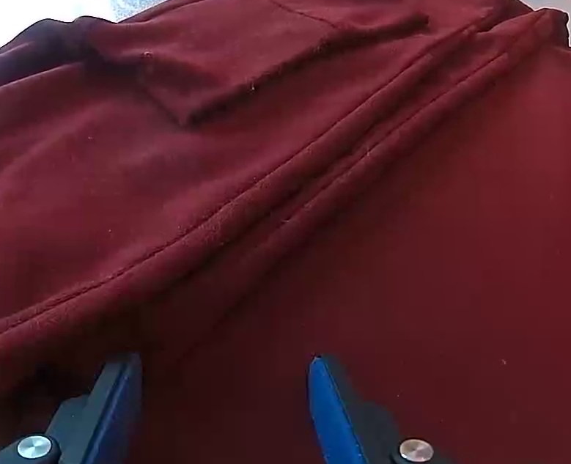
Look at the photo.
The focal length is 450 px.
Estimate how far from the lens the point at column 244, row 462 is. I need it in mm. I'd say 121 mm.
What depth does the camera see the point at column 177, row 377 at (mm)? That's 133 mm.
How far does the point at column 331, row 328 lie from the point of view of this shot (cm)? 15 cm or so.
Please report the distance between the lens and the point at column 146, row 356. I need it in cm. I'd say 13 cm.
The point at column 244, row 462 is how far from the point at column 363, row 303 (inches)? About 3 in, straight-line.
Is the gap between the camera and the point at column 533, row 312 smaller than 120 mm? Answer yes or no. no
